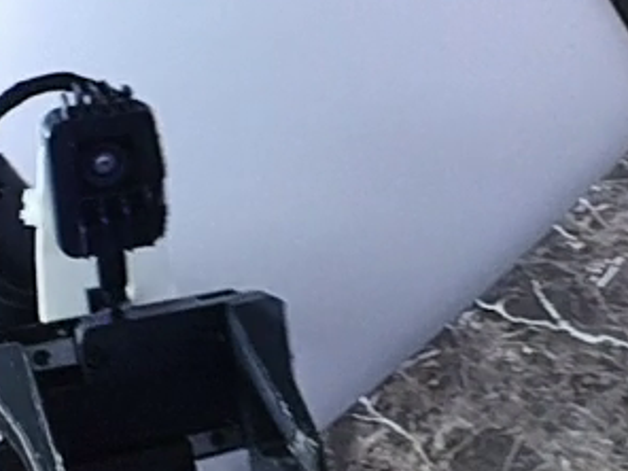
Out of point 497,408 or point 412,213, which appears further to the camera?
point 412,213

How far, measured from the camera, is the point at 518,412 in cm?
60.0

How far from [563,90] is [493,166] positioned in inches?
4.90

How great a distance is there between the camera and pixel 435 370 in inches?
28.53

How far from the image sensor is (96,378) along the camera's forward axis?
23.4 cm

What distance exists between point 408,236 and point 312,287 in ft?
0.384

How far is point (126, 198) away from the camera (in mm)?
231

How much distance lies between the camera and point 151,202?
0.235 meters

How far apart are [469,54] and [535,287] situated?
0.258 m

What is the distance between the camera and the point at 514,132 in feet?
2.590

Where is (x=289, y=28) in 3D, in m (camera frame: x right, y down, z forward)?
(-0.024, -0.206, 0.706)

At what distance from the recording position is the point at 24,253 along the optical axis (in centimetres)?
29.8

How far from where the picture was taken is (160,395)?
244mm

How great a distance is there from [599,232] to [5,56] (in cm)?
62.0

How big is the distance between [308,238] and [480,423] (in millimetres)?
264

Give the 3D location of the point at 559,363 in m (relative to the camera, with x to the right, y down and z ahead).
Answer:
(0.214, 0.116, 0.610)

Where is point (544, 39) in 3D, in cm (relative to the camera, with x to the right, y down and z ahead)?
(26.3, -21.7, 77.4)

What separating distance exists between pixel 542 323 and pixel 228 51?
403 mm

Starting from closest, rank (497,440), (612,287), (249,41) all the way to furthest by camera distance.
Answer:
(497,440), (612,287), (249,41)

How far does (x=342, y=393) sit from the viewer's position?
0.816 metres

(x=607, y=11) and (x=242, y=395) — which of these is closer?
(x=242, y=395)

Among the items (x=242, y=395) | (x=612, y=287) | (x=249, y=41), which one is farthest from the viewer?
(x=249, y=41)

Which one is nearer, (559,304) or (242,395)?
(242,395)
